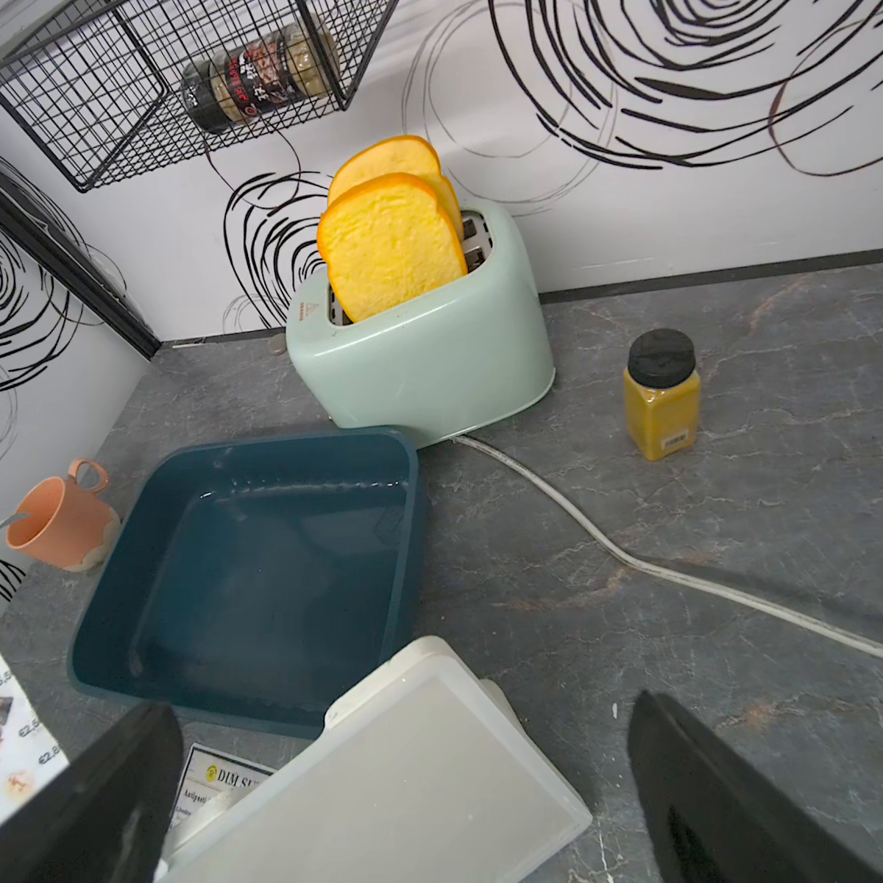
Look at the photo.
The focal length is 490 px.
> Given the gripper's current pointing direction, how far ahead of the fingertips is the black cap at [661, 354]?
0.28 metres along the approach axis.
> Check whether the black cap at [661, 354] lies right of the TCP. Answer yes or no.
Yes
